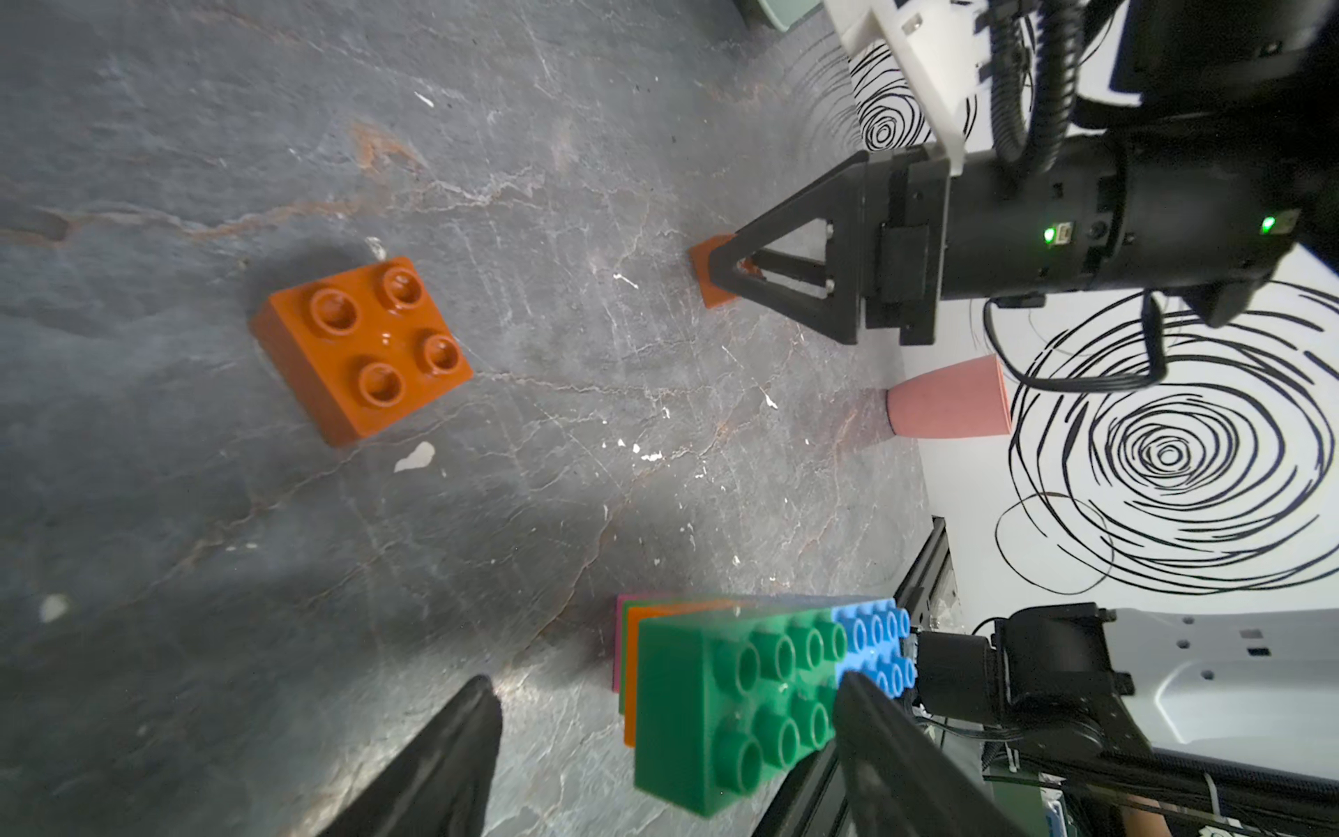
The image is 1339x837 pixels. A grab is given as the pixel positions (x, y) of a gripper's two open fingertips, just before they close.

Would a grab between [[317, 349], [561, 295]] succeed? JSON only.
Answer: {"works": false, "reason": "finger_hits_object"}

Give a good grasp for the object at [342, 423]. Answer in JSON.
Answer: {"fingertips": [[237, 410], [454, 317]]}

